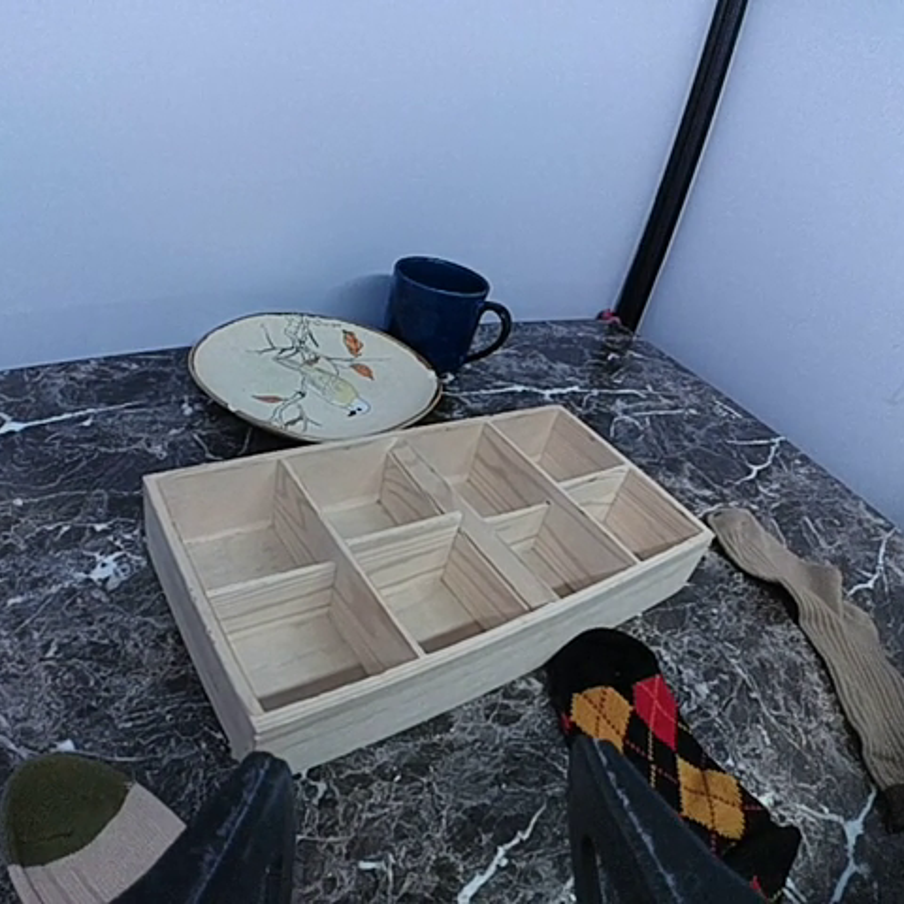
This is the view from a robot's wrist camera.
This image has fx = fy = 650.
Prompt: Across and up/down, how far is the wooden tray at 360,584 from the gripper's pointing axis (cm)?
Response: Left 3.0 centimetres, then down 9.1 centimetres.

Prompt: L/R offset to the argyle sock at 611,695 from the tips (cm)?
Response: Right 10.0 centimetres.

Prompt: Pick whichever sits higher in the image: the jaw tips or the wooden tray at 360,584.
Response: The wooden tray at 360,584.

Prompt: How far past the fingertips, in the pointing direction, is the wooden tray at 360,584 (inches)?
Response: 7.3 inches.

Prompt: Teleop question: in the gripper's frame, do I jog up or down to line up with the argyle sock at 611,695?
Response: Down.

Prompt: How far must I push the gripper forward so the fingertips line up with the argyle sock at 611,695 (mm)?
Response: 174 millimetres.

